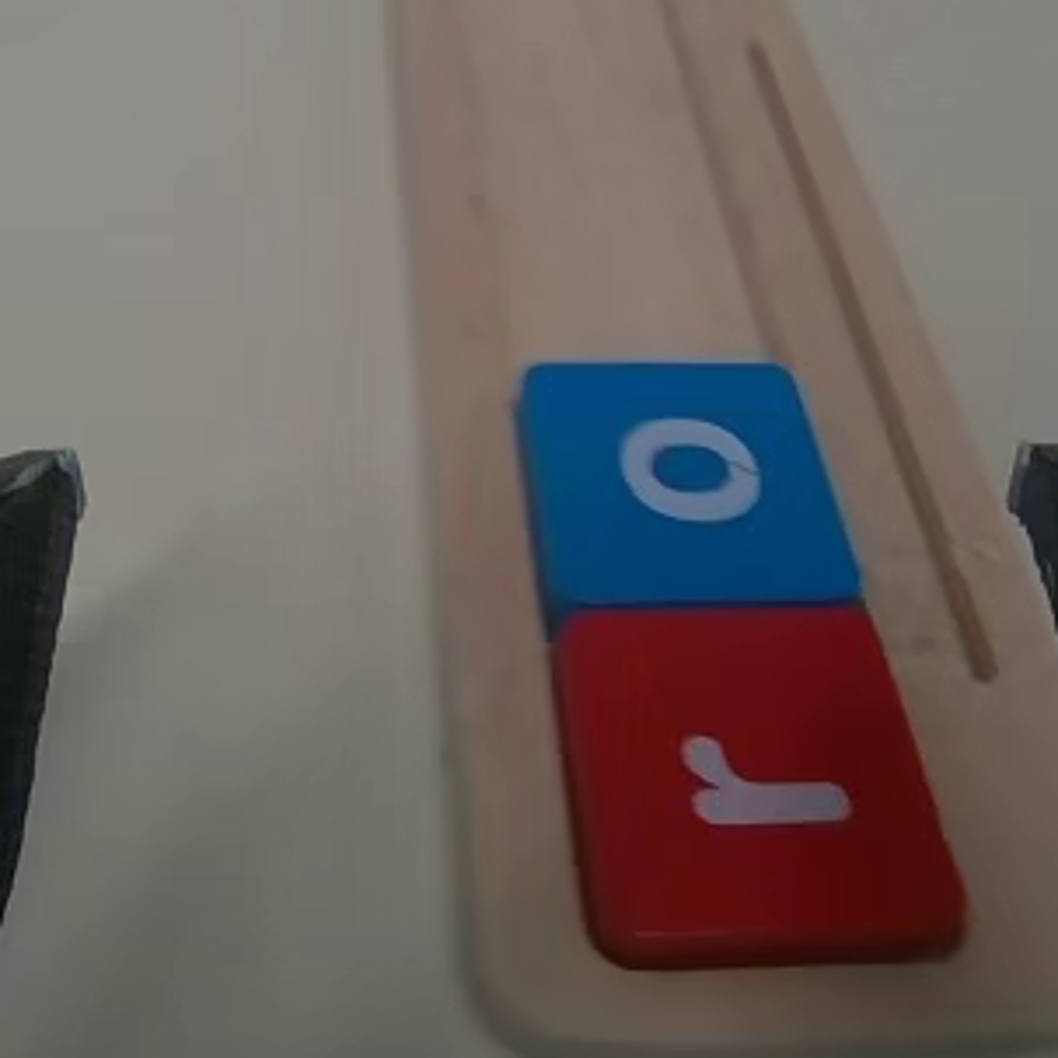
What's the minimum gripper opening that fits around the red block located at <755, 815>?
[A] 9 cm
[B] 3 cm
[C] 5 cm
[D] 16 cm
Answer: B
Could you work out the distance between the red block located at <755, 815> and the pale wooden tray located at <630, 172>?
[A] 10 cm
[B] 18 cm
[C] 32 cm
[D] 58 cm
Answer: A
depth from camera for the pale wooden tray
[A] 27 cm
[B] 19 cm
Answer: B
